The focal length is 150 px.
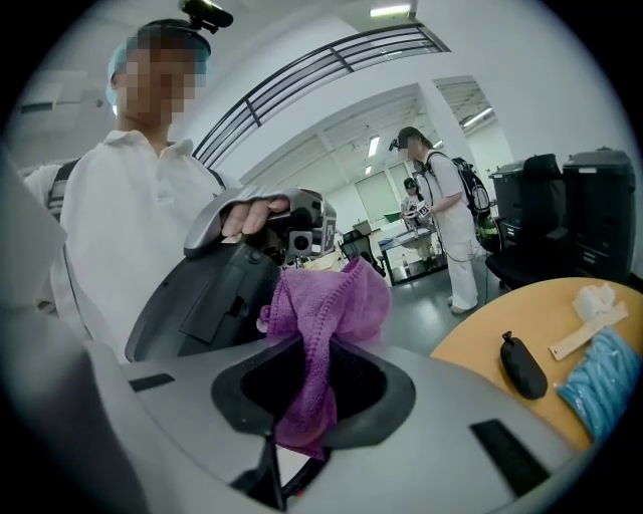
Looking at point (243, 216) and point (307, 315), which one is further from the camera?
point (243, 216)

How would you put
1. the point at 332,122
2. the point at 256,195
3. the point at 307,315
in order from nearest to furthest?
the point at 307,315, the point at 256,195, the point at 332,122

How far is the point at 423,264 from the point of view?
1919 millimetres

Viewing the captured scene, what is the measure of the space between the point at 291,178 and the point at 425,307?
11.660 ft

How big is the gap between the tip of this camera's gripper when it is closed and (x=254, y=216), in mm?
103

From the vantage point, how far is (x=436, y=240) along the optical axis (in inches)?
76.35

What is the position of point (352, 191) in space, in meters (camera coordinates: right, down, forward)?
(1.325, -2.605, 5.391)

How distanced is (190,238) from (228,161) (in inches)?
107.53

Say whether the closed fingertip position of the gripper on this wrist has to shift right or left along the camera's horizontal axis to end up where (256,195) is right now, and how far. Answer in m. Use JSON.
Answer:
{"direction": "left", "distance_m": 0.045}

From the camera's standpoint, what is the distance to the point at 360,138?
2.60 meters

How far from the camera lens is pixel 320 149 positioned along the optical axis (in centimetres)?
253.7

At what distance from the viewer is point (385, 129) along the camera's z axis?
96.89 inches

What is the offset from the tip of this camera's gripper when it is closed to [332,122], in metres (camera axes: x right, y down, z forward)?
(0.208, -1.911, 1.532)

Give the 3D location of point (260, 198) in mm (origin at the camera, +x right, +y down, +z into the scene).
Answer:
(-49, -53, 121)

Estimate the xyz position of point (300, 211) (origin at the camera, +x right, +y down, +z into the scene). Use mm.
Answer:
(-16, -47, 142)

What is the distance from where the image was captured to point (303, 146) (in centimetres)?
221.7

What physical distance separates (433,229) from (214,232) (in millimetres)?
2291

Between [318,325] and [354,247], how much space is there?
248.8cm

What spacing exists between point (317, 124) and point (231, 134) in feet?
4.58

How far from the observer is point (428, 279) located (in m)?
1.59

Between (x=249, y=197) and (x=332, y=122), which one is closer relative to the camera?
(x=249, y=197)

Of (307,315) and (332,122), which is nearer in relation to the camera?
(307,315)

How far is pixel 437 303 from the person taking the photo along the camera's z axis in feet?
3.91

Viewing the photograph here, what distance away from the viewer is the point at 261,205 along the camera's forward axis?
0.12 m

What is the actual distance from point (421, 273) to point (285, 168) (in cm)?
303.0

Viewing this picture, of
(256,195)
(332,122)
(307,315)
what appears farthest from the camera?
(332,122)
